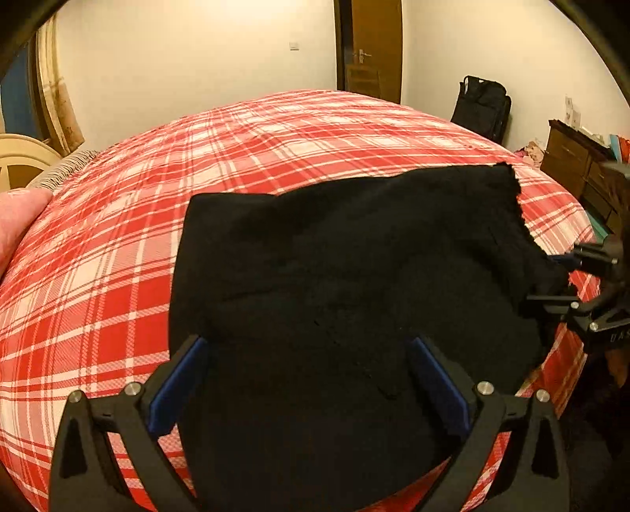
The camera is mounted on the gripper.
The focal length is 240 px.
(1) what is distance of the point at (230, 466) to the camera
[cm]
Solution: 7.2 cm
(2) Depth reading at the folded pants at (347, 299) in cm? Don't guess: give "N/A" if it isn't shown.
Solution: 12.4 cm
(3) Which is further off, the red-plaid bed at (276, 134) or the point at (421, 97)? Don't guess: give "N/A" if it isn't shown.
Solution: The point at (421, 97)
